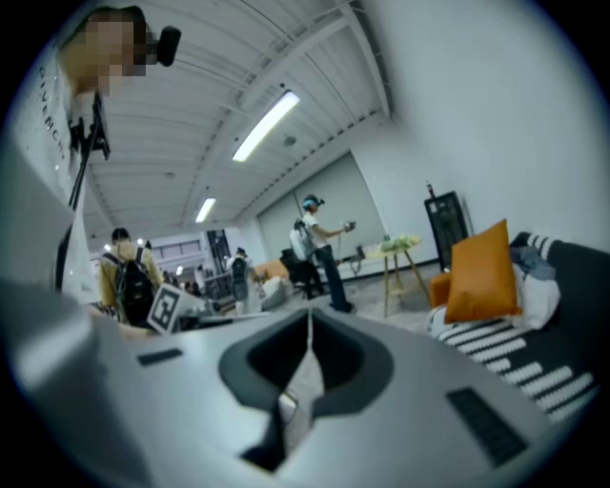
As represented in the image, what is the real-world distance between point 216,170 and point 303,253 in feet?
7.357

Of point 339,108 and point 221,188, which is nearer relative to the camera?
point 339,108

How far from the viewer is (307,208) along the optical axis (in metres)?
1.767

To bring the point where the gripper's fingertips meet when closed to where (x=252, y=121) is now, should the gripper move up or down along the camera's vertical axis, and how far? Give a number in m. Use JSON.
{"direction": "up", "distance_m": 1.681}

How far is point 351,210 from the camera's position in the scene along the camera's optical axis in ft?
9.263

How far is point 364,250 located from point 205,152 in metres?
3.310

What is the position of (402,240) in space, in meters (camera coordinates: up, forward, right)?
(-0.013, 1.108, 0.795)

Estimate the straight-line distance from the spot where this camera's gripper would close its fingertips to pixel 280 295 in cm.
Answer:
323.1

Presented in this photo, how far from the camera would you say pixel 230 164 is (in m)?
2.261

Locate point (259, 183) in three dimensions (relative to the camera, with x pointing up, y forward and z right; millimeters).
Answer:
(1396, 3356, -1255)

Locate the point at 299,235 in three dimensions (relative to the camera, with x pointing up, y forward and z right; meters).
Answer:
(0.040, 1.712, -0.121)

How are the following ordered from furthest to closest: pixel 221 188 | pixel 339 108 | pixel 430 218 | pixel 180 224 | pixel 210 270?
1. pixel 210 270
2. pixel 180 224
3. pixel 221 188
4. pixel 339 108
5. pixel 430 218

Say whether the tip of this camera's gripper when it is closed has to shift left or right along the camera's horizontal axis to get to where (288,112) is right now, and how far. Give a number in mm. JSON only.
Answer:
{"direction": "left", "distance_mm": 304}

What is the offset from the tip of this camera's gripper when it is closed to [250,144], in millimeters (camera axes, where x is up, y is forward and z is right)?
(1281, 1478, -765)

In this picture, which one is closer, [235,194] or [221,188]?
[221,188]

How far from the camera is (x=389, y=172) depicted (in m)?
2.192

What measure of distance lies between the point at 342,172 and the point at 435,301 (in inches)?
108.24

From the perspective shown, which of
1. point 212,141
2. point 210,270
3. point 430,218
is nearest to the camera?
point 430,218

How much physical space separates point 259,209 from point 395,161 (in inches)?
142.00

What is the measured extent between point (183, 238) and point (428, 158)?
644.5 cm

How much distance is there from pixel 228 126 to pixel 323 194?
222.4 cm

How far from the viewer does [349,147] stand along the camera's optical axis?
8.126ft

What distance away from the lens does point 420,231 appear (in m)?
2.059

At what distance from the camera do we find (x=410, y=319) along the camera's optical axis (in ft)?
3.608

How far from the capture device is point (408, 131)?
175.6 centimetres

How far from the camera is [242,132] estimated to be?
169.5 centimetres

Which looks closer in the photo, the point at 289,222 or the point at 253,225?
the point at 289,222
